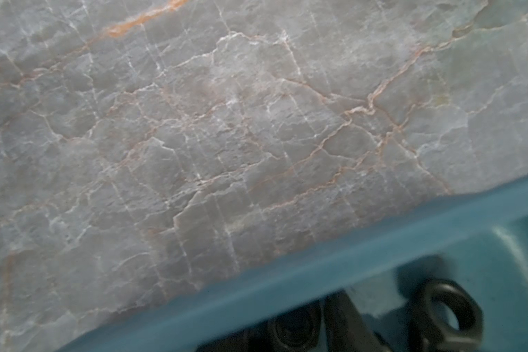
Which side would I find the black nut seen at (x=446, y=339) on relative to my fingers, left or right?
Right, no doubt.
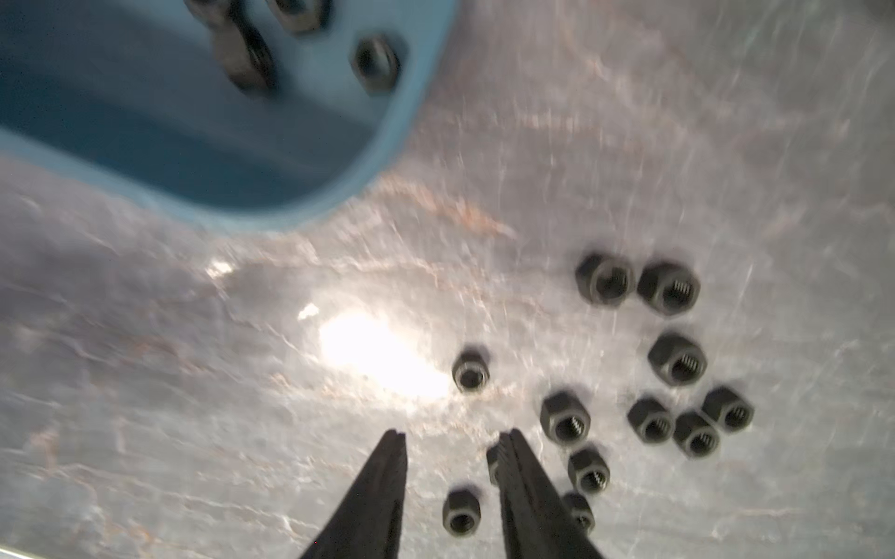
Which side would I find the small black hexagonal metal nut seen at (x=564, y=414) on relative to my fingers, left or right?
Right, no doubt.
